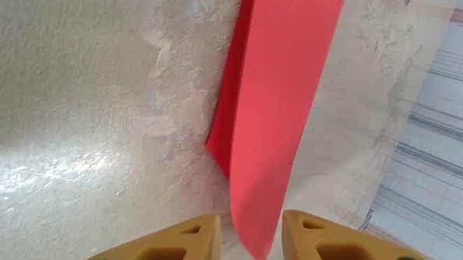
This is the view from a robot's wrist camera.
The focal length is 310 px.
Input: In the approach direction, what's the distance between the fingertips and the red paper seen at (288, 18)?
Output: Approximately 0.103 m.
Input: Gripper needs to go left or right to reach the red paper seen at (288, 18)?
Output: Right.
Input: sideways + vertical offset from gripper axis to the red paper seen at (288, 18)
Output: Right 0.022 m and up 0.046 m.
